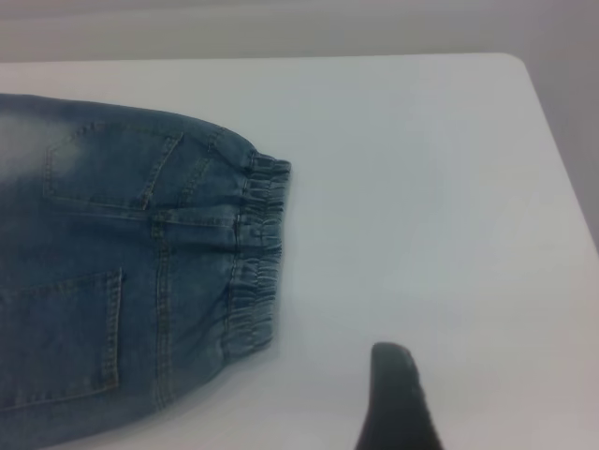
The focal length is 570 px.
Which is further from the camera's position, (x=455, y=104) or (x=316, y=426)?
(x=455, y=104)

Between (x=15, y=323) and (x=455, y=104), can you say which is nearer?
(x=15, y=323)

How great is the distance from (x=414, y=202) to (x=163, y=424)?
0.301 meters

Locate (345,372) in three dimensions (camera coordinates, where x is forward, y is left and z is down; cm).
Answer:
(44.8, -4.0, 11.2)

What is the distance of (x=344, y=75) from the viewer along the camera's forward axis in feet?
2.220

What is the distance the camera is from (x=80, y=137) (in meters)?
0.618

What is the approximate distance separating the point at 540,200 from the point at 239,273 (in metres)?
0.297

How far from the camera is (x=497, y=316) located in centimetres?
47.5

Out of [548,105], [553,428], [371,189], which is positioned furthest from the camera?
[548,105]

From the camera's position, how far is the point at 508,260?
50.9cm

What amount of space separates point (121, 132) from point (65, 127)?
0.218 feet

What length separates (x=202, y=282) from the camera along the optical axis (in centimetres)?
49.6

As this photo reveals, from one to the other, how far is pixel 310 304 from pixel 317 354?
0.047 metres

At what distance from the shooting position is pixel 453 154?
1.941ft

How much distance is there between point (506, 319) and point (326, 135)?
266 millimetres

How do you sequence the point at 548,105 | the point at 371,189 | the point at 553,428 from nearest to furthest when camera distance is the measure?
the point at 553,428, the point at 371,189, the point at 548,105

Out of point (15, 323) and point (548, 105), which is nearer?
point (15, 323)

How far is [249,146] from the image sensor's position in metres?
0.596

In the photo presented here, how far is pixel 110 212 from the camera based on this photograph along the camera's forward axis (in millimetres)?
542

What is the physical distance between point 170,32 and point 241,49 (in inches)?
3.68

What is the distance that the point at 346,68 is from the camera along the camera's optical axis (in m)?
0.684

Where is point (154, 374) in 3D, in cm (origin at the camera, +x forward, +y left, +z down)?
(44.8, 10.9, 11.3)

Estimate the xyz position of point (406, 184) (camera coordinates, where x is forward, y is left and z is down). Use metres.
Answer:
(0.568, -0.111, -0.046)
